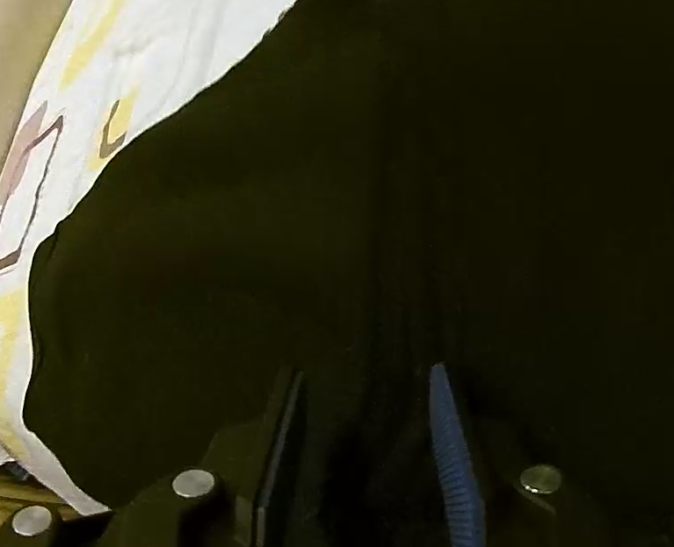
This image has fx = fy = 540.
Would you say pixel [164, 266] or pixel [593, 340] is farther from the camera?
pixel [164, 266]
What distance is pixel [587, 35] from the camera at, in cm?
approximately 12.1 cm
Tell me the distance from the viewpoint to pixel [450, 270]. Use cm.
approximately 13.5 cm
